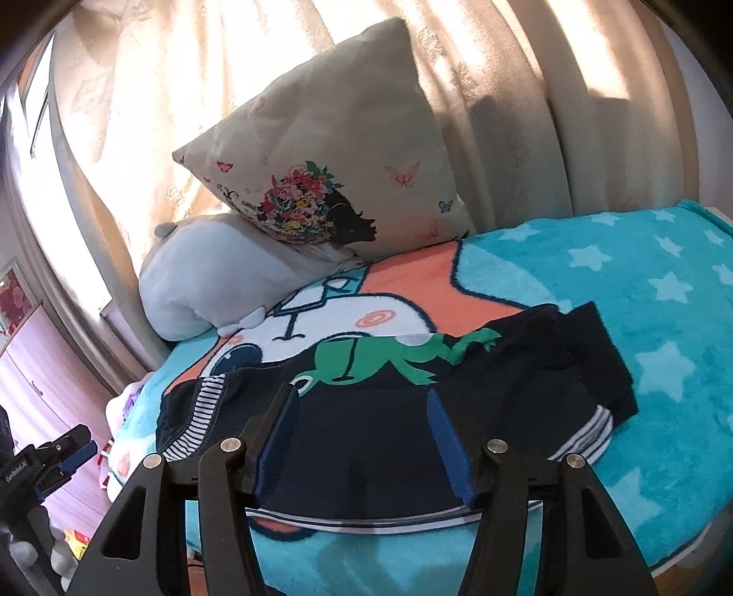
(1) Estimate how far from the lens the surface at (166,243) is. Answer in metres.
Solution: 0.403 metres
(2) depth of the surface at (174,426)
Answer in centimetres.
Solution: 24.6 centimetres
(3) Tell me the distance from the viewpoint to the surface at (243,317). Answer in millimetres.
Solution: 426 millimetres
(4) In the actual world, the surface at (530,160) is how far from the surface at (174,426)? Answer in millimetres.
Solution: 574 millimetres
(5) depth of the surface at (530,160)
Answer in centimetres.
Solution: 30.4 centimetres
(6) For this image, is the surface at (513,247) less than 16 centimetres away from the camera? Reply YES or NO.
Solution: NO
